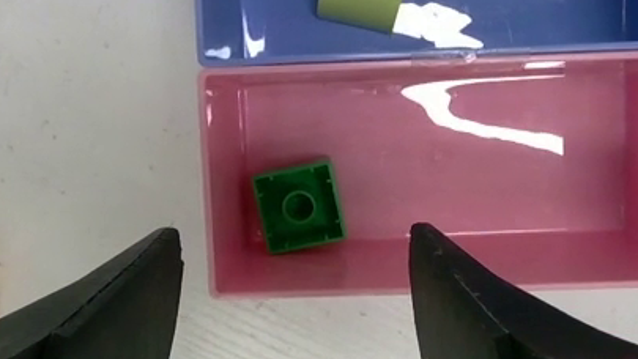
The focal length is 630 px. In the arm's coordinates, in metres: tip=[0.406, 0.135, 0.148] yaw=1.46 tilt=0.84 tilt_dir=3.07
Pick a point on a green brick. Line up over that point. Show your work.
Green brick: at (298, 197)
Going straight down, the gripper lands at: (316, 200)
Offset right in the image ≈ -0.007 m
Offset up in the image ≈ 0.001 m
Image right, in the arm's axes = (cos(yaw), sin(yaw)) = (cos(1.46), sin(1.46)) = (0.111, 0.994)
Image up, in the arm's axes = (-sin(yaw), cos(yaw)) = (-0.994, 0.111)
Move = offset right * image right + offset up * image up = -0.007 * (0.111, 0.994) + 0.001 * (-0.994, 0.111) = (-0.002, -0.007) m
New position = tip + move = (0.406, 0.135) + (-0.002, -0.007) = (0.404, 0.128) m
Length of the move = sqrt((-0.002)^2 + (-0.007)^2) = 0.007 m
Already lined up (within 0.02 m)? 0.007 < 0.02, so yes
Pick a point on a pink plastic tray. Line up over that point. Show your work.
Pink plastic tray: at (582, 170)
Going straight down, the gripper lands at: (316, 200)
Offset right in the image ≈ 0.111 m
Offset up in the image ≈ 0.009 m
Image right, in the arm's axes = (cos(yaw), sin(yaw)) = (cos(1.46), sin(1.46)) = (0.111, 0.994)
Image up, in the arm's axes = (-sin(yaw), cos(yaw)) = (-0.994, 0.111)
Move = offset right * image right + offset up * image up = 0.111 * (0.111, 0.994) + 0.009 * (-0.994, 0.111) = (0.003, 0.111) m
New position = tip + move = (0.406, 0.135) + (0.003, 0.111) = (0.409, 0.246) m
Length of the move = sqrt(0.003^2 + 0.111^2) = 0.111 m
Already lined up (within 0.02 m)? 0.111 >= 0.02, so no
